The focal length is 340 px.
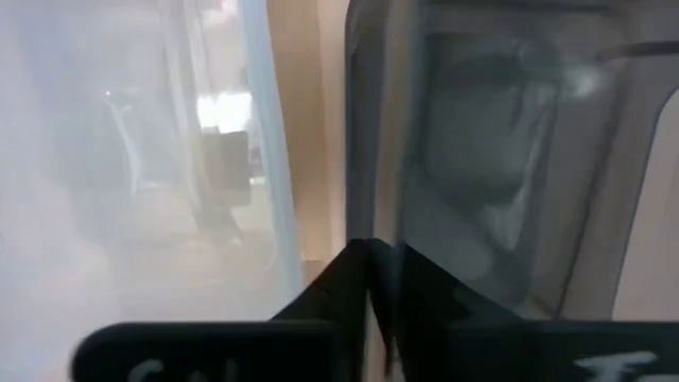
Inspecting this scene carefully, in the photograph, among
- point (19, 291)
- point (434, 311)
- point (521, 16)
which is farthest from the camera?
point (19, 291)

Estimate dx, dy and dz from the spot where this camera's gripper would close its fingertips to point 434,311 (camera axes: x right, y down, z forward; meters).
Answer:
(0.007, 0.002, -0.047)

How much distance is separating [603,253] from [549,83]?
0.122m

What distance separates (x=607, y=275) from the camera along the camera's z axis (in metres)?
0.229

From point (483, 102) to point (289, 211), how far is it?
4.81 inches

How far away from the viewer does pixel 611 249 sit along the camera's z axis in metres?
0.224

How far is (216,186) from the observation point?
0.619 ft

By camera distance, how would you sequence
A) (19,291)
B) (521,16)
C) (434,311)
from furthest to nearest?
(19,291) → (521,16) → (434,311)

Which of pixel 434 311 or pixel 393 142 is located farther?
pixel 393 142

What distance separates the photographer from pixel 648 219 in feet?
0.731

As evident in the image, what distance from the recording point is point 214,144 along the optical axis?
7.19 inches

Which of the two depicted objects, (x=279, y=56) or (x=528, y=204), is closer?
(x=279, y=56)

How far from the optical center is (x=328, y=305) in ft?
0.212

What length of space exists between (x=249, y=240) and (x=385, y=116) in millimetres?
104

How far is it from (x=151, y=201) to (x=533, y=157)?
0.217 m

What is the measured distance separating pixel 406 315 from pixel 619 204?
214mm

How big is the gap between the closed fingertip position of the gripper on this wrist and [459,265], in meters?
0.122

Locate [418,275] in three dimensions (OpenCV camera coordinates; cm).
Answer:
(1.7, 1.8, 7.8)

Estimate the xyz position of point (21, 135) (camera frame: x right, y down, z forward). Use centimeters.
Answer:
(-16.3, -3.0, 17.3)

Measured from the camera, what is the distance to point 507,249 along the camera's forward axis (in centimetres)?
21.3

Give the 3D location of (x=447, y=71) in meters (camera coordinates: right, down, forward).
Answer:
(0.054, -0.063, 0.177)

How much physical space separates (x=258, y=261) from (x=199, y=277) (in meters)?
0.036

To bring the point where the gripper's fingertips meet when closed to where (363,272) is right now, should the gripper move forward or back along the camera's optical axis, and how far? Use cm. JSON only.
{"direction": "back", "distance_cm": 2.4}

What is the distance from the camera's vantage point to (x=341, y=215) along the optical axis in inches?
7.84

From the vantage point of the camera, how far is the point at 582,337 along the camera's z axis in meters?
0.035

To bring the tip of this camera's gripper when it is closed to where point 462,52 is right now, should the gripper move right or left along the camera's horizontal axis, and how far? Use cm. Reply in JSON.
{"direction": "right", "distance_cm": 5.1}
